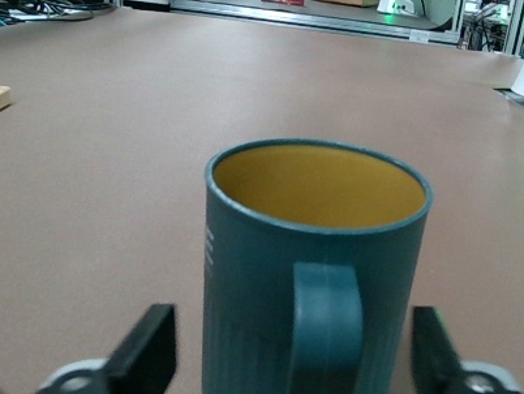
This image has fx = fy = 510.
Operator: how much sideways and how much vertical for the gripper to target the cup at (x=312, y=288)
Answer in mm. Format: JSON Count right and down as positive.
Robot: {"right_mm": 7, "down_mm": -21}
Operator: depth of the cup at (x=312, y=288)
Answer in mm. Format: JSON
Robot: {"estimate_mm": 138}
